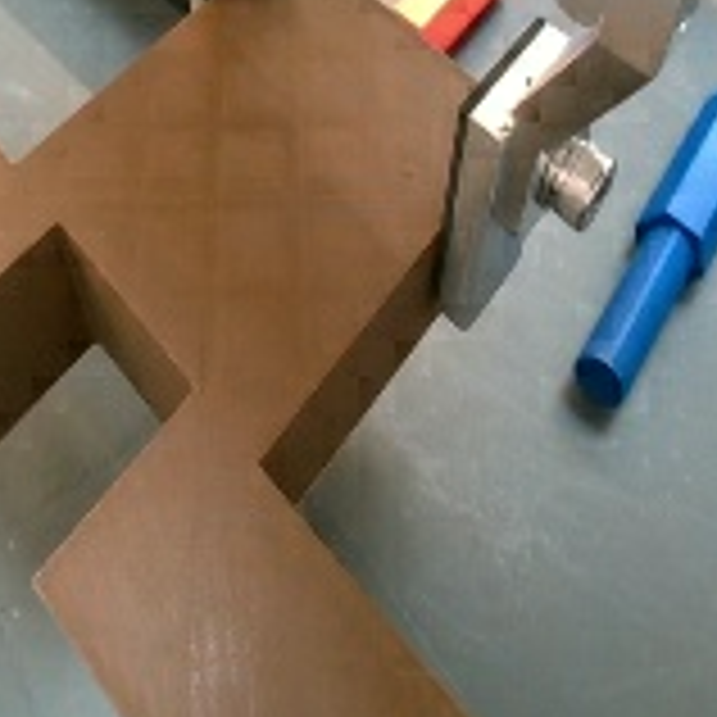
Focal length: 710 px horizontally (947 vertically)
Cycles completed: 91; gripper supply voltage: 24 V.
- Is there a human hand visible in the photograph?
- No, there is not.
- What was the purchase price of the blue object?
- The price of the blue object cannot be determined from the photo.
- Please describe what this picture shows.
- A brown, flat-topped piece with angular cut-outs rests above a grey surface, with a metal bracket and bolt against its edge and a blue rod-like object to the right.
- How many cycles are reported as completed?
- The number of cycles completed is 91.
- In this photo, does the bar at column 152, row 315 lie less than 3 inches from the point the shot was taken from? Reply YES or NO.
- NO
